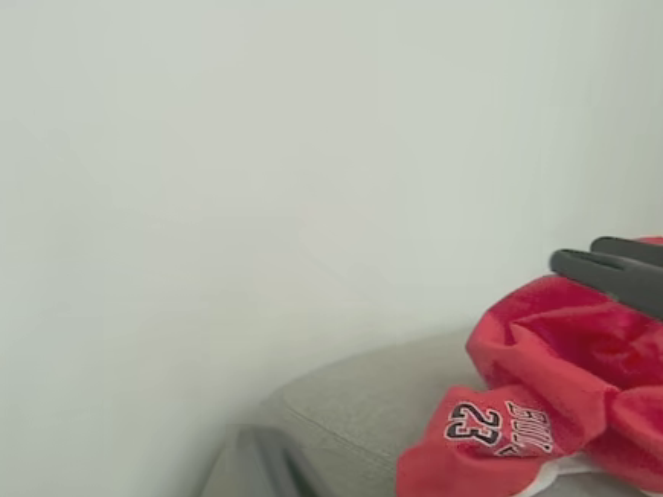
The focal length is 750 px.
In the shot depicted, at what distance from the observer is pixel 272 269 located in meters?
0.650

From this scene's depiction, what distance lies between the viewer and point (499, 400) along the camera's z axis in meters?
0.526

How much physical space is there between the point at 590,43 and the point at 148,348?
0.647 meters

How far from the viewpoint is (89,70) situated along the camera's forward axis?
44.7 centimetres

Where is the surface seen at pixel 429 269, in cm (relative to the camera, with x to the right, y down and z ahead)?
(9.8, 2.4, 86.2)

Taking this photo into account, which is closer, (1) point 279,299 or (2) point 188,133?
(2) point 188,133

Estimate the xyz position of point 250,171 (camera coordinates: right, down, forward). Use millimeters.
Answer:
(-61, -59, 589)

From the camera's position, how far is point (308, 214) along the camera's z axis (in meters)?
0.666

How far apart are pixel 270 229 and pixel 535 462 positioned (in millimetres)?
262

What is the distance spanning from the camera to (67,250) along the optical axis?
1.546ft

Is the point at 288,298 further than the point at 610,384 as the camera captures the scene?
Yes

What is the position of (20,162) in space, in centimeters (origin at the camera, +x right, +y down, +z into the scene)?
(-18.0, -5.4, 42.4)

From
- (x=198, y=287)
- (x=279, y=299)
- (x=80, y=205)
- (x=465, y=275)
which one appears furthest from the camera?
(x=465, y=275)

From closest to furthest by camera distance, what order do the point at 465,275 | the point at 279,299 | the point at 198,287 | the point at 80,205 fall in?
the point at 80,205 → the point at 198,287 → the point at 279,299 → the point at 465,275

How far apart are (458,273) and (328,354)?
0.218 meters

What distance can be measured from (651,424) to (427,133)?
348mm

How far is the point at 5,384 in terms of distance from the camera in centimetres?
46.0

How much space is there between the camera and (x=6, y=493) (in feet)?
1.606

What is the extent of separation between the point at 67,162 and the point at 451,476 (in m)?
0.307

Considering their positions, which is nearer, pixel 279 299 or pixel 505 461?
pixel 505 461

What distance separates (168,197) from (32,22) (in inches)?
6.40

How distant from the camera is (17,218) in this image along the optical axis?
1.420ft

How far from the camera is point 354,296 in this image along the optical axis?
2.515 ft
